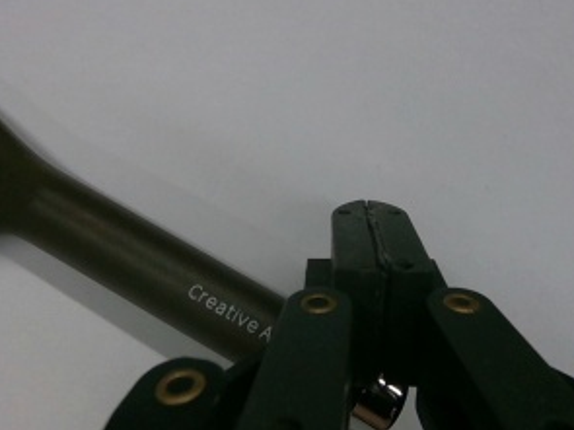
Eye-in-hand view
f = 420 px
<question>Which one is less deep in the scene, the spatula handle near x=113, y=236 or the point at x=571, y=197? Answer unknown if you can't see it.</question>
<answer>spatula handle near x=113, y=236</answer>
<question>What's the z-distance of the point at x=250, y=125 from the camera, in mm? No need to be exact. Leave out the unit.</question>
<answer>146</answer>
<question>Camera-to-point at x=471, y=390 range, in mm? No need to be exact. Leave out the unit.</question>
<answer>51</answer>
